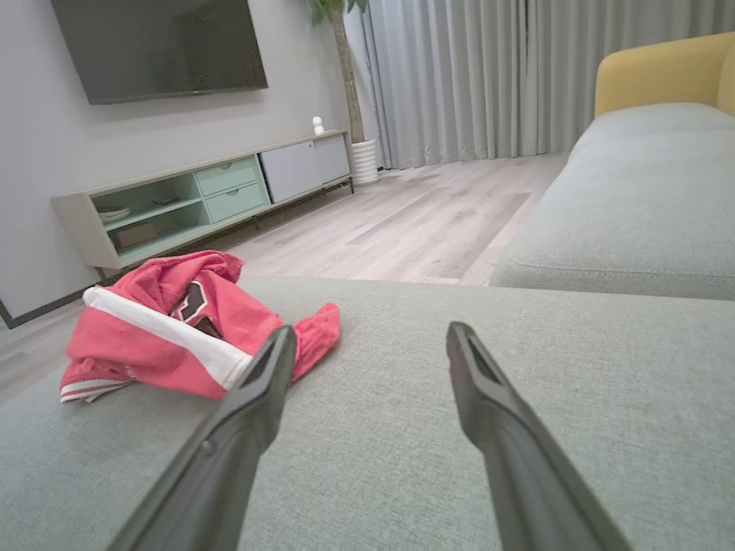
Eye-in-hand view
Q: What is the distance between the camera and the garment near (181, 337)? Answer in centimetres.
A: Looks like 28.8 centimetres.
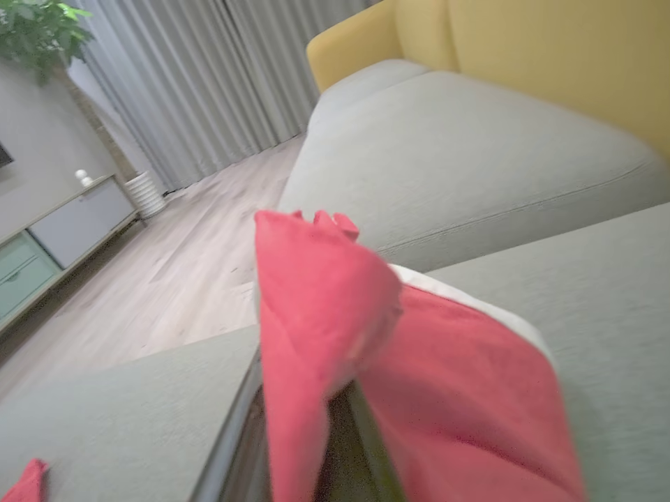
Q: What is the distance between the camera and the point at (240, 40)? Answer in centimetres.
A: Looks like 310.4 centimetres.
